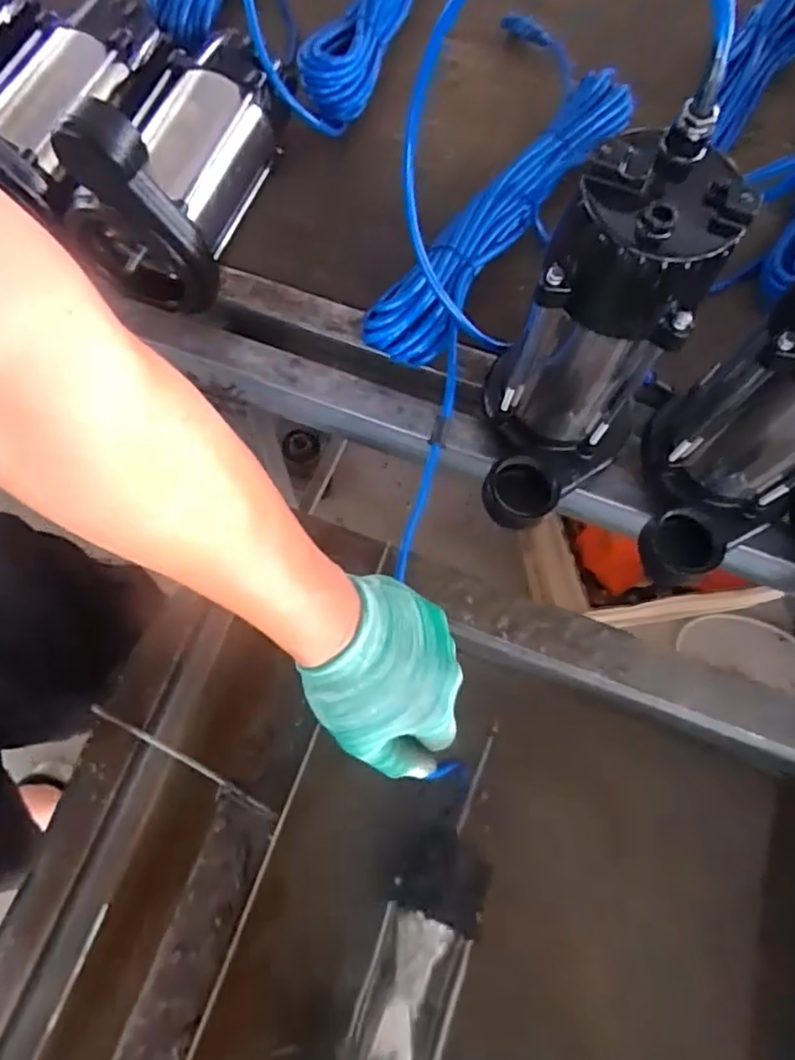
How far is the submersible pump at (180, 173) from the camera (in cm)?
52.0
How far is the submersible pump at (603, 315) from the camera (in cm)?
40.8
